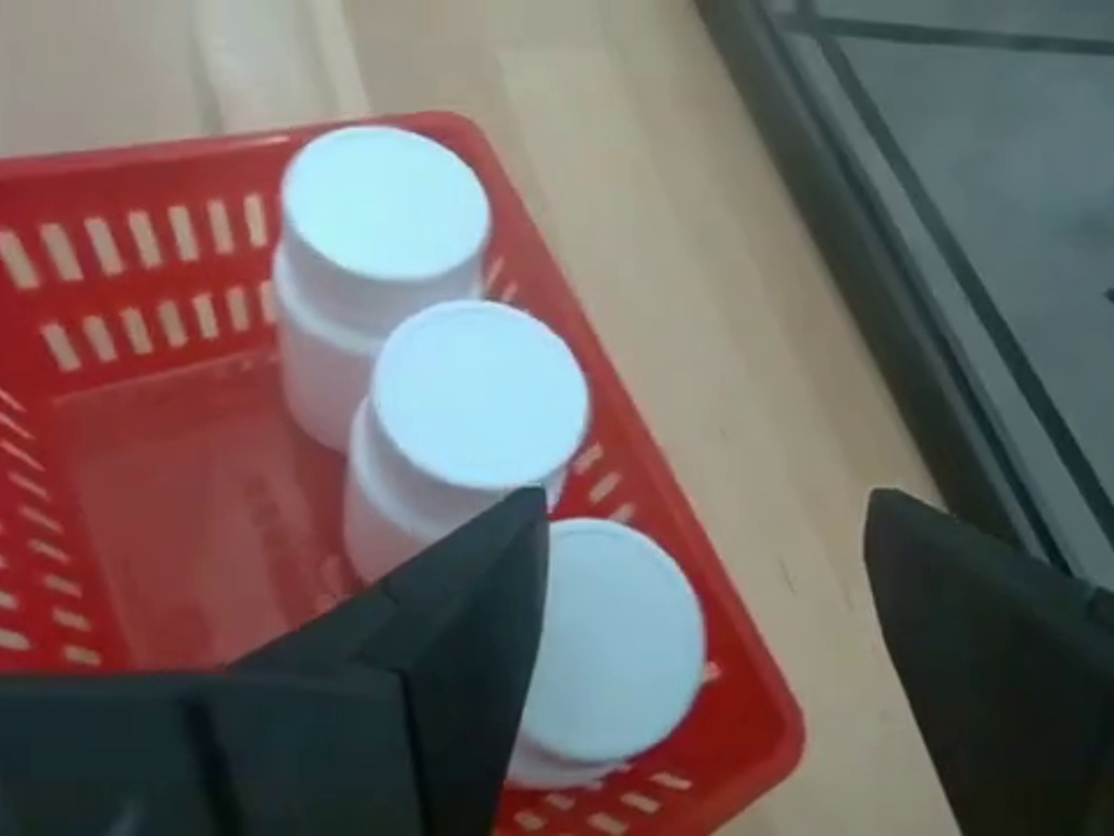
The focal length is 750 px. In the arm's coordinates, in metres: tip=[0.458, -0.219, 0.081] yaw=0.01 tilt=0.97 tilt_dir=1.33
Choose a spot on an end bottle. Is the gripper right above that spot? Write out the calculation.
End bottle: pixel (613, 639)
Going straight down, the gripper lands at: (669, 577)
Offset right in the picture ≈ -0.009 m
Offset up in the picture ≈ -0.011 m
Picture right, in the arm's axes = (cos(yaw), sin(yaw)) = (cos(0.01), sin(0.01)) = (1.000, 0.010)
Picture up, in the arm's axes = (-sin(yaw), cos(yaw)) = (-0.010, 1.000)
Move = offset right × picture right + offset up × picture up = -0.009 × (1.000, 0.010) + (-0.011) × (-0.010, 1.000) = (-0.009, -0.011) m
New position = tip + move = (0.458, -0.219) + (-0.009, -0.011) = (0.449, -0.230) m
Length of the move = √((-0.009)² + (-0.011)²) = 0.014 m
Lined up (within 0.02 m)? 0.014 < 0.02, so yes
